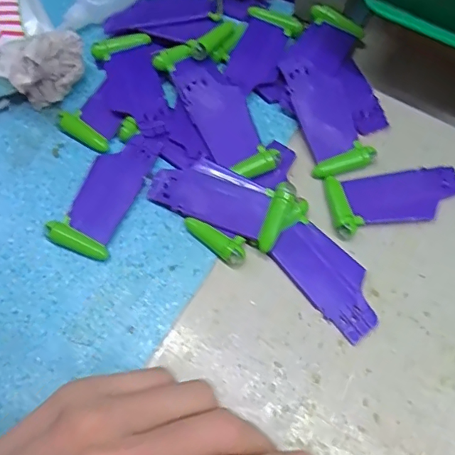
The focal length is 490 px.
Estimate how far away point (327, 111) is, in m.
0.327
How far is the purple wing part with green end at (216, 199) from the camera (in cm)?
31.2
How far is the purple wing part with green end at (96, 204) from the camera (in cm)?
31.9
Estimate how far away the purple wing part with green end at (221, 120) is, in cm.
33.3
